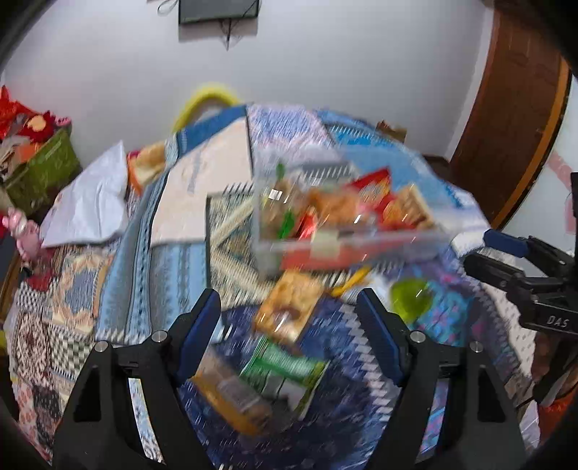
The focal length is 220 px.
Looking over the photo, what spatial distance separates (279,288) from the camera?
0.212 m

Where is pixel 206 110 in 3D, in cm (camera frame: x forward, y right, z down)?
(104.8, -46.4, -69.2)

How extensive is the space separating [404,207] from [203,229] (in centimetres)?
27.4

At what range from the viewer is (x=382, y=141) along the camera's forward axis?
50.3 centimetres

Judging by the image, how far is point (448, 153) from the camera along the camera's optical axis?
5.616 feet

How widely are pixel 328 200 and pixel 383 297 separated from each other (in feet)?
0.409

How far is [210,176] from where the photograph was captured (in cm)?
34.7

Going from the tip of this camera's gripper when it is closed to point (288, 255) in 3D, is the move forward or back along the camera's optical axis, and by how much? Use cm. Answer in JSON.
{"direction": "forward", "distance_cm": 8.3}

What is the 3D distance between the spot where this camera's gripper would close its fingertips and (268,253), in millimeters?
77

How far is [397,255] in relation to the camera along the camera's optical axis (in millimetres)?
248

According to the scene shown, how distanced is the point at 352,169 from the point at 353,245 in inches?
8.04

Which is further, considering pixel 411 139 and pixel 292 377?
pixel 411 139

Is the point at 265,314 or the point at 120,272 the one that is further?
the point at 120,272

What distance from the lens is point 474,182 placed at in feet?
4.800

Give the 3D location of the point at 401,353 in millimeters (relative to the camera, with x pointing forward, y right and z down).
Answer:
(61, 38, 41)

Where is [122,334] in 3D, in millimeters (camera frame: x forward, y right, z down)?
(195, -206, 124)

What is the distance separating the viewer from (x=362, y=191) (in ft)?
0.942

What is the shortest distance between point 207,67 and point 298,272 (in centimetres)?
120.9

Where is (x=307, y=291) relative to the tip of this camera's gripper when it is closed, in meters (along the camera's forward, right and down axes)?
(0.081, 0.018, 0.022)

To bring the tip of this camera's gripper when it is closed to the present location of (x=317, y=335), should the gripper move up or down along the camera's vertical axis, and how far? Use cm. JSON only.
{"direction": "down", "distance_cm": 6.7}

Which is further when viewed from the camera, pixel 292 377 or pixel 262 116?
pixel 262 116

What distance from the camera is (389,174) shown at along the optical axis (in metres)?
0.273

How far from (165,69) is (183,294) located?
1.221 metres

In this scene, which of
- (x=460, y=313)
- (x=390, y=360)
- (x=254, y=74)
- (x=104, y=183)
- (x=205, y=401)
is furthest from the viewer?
(x=254, y=74)

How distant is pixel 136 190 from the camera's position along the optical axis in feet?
1.895

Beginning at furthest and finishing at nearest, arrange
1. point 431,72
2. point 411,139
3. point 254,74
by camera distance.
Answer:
point 411,139
point 431,72
point 254,74

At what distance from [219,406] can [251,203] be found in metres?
0.273
